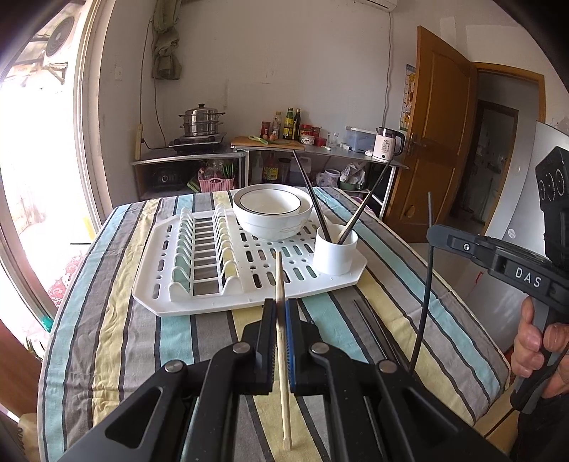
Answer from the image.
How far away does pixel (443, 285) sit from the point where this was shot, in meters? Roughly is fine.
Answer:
0.36 meters.
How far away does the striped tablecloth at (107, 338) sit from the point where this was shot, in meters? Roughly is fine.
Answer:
0.21 meters.
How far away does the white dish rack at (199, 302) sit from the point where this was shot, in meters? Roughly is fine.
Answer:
0.28 meters.
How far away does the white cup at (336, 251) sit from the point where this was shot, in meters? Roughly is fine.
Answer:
0.32 meters.
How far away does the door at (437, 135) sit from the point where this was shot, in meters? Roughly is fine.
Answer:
1.23 meters.
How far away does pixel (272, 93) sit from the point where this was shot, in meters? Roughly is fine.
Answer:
1.34 meters.
